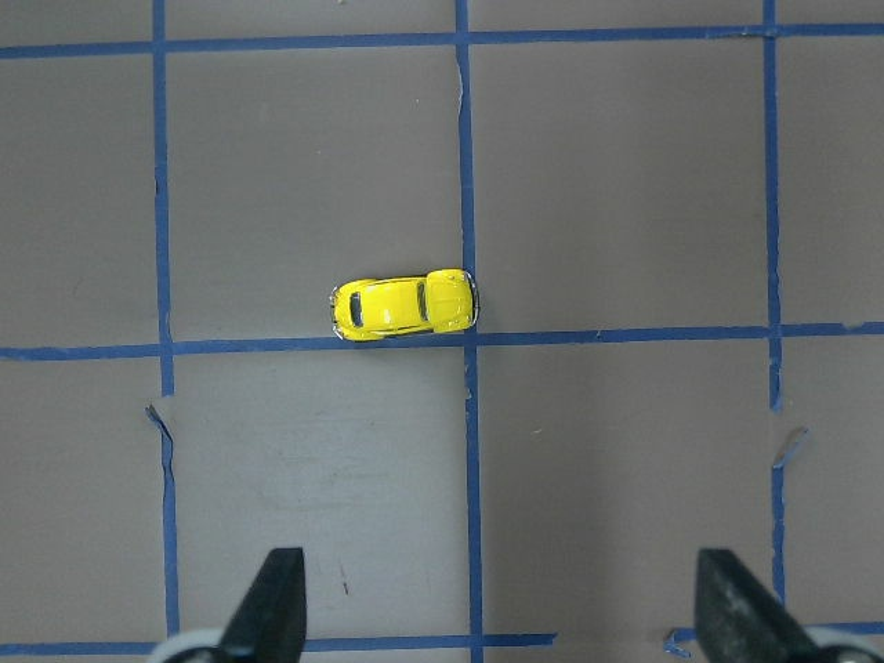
Q1. The yellow beetle car is to the right of the end effector, true? Return JSON.
A1. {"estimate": false}

Q2. In the wrist image, what vertical offset does the yellow beetle car have from the end effector's pointing axis? (in cm) Return JSON. Positive means down.
A2. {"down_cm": -4.4}

Q3. Does the TCP fall short of the yellow beetle car after 20 cm along its heading? Return JSON.
A3. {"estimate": true}

